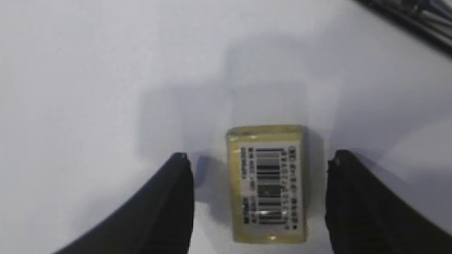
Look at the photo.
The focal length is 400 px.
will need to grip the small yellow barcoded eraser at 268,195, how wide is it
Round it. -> 0.02 m
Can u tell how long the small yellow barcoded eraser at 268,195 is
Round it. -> 0.03 m
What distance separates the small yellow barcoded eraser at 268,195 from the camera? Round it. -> 0.11 m
